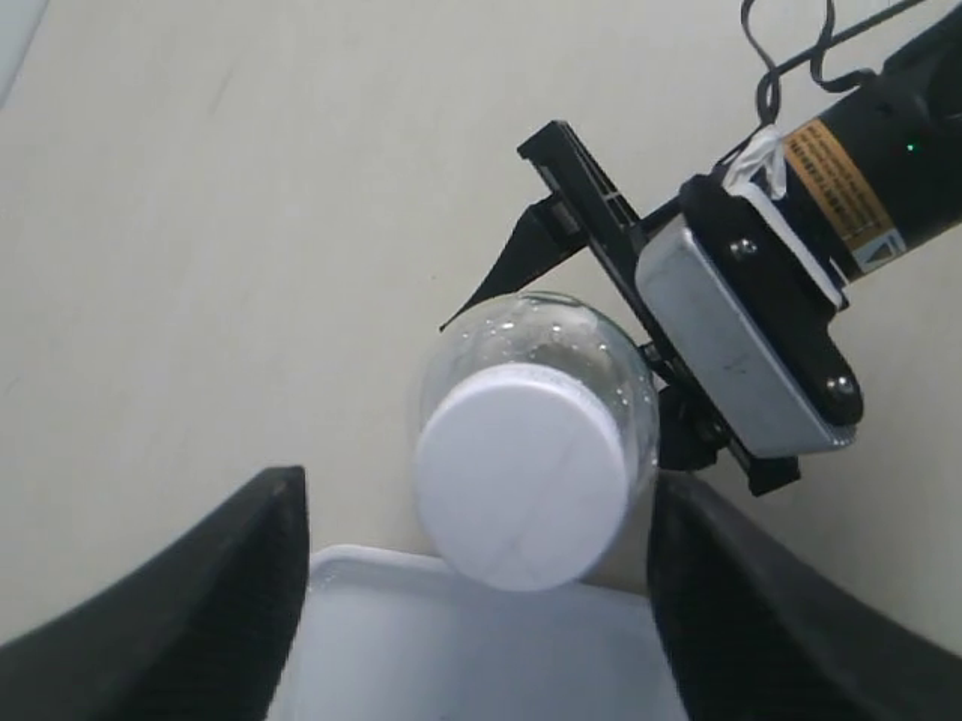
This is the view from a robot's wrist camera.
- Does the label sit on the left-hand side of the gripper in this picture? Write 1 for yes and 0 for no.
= 0
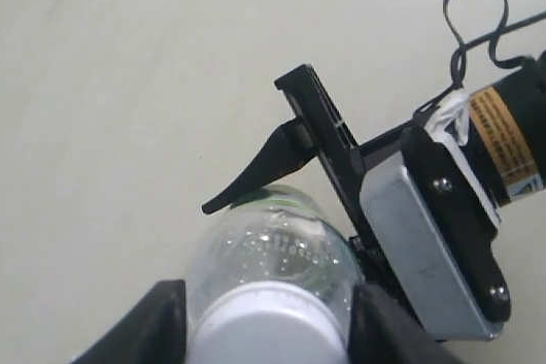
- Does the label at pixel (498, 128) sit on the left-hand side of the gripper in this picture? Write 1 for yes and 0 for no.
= 0
